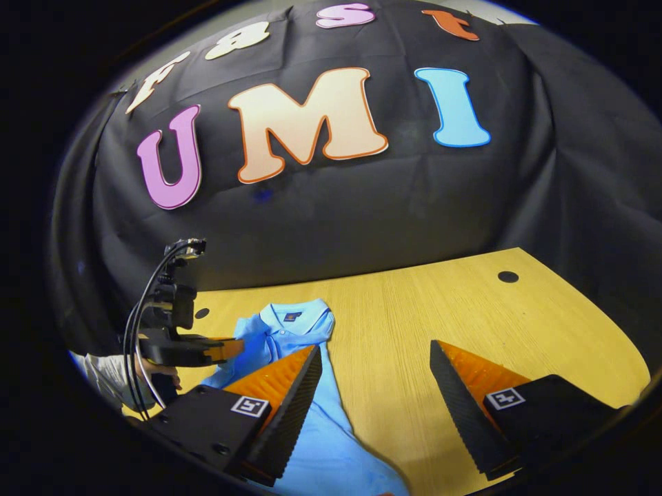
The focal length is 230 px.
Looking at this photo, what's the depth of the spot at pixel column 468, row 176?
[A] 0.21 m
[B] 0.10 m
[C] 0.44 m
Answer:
C
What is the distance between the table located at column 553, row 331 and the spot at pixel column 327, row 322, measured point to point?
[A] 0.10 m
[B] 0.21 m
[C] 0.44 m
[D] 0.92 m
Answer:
C
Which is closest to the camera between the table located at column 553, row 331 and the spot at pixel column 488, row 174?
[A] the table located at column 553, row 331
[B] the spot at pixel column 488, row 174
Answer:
A
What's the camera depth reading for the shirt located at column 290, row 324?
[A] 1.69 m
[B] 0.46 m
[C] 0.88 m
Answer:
B
